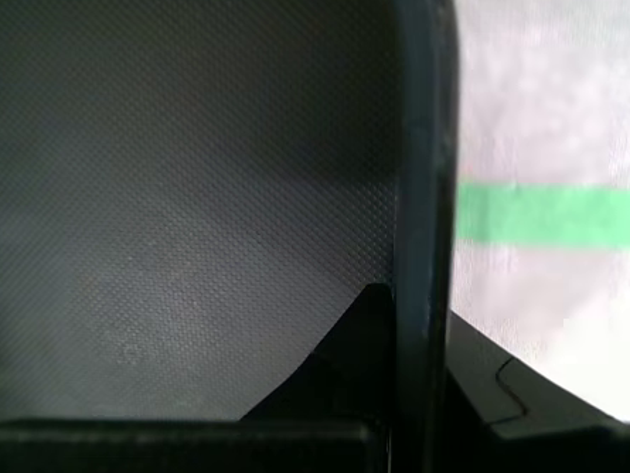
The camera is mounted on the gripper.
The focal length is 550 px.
Q: What's the camera's distance to pixel (439, 414)?
A: 0.071 m
Q: Depth to pixel (489, 227), please.
A: 0.165 m
Q: Distance, pixel (487, 394) to pixel (443, 343)?
A: 0.011 m
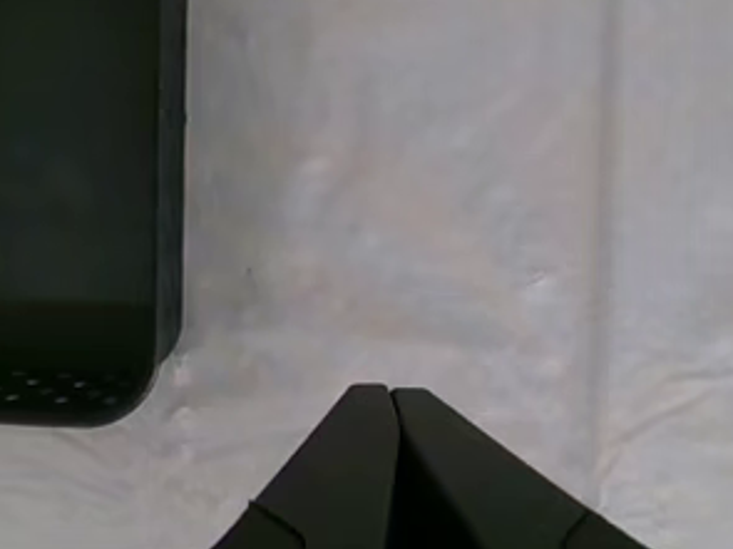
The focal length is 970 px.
Q: What's the camera's distance to pixel (150, 83)?
A: 0.366 m
Q: Depth to pixel (326, 115), please.
A: 0.365 m
Q: Distance, pixel (674, 520) to pixel (540, 127)?
A: 0.157 m
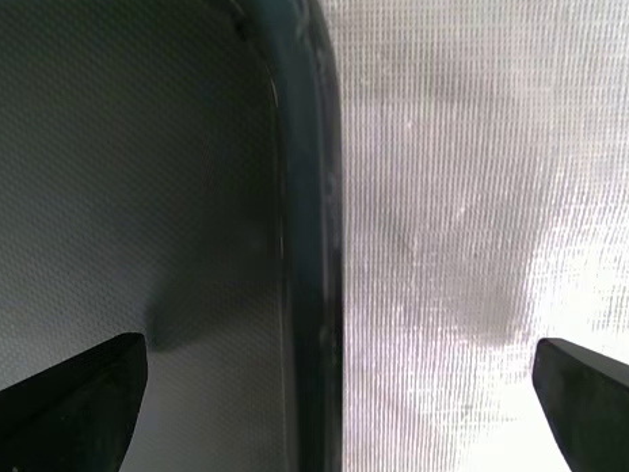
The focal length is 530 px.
Q: What's the camera's distance to pixel (399, 469)?
A: 0.125 m
Q: Depth to pixel (64, 133), please.
A: 0.099 m
Q: Distance, pixel (199, 375) to pixel (100, 366)?
A: 0.032 m
